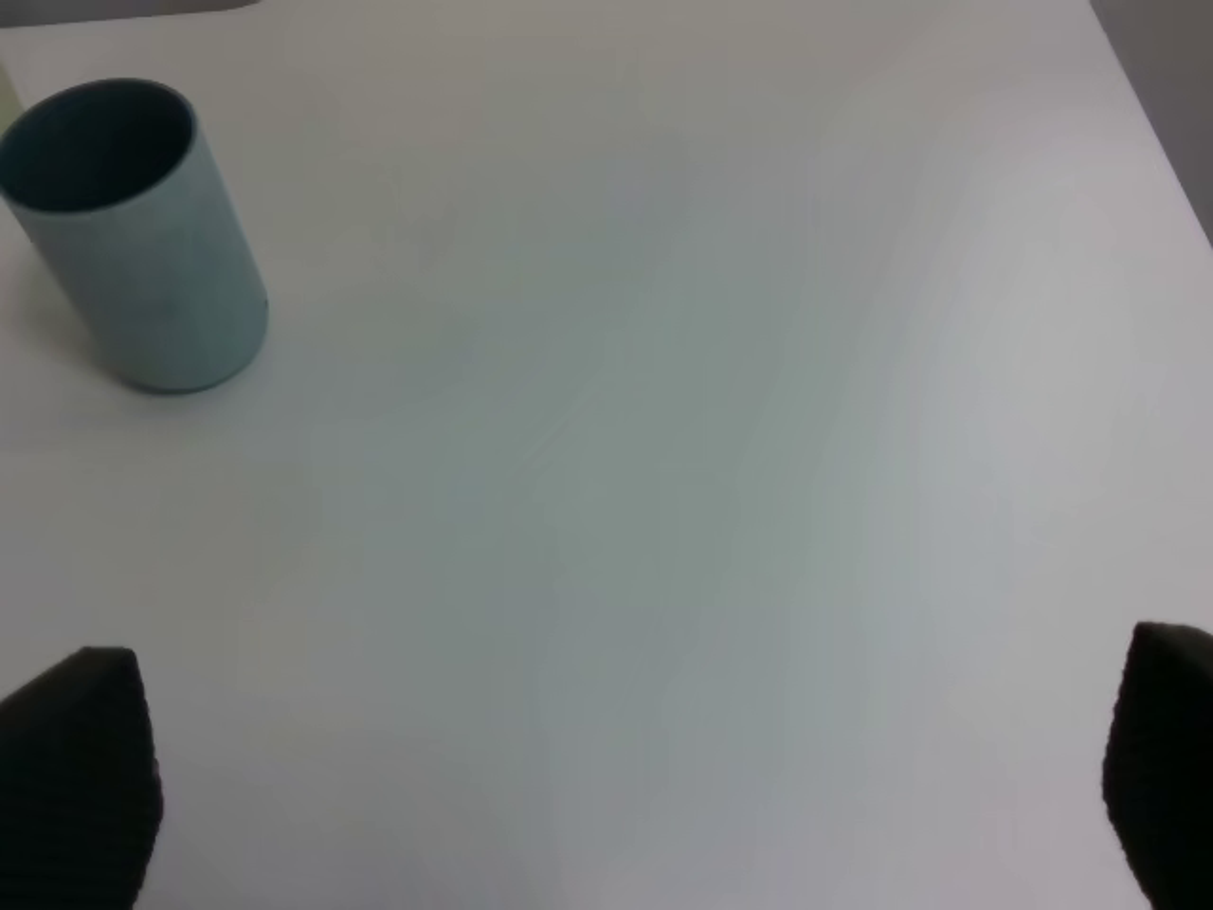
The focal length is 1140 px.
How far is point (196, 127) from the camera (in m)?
0.384
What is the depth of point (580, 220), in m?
0.491
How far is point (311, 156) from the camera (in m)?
0.522
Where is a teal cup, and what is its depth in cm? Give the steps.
Position in the image: (137, 230)
Edge pixels: (51, 274), (229, 200)
Apparent span = sqrt((229 - 51)**2 + (274 - 200)**2) = 193 px
Real span ~ 6.4 cm
Distance = focal length * real span / apparent span = 1140 * 6.4 / 193 = 37.8 cm
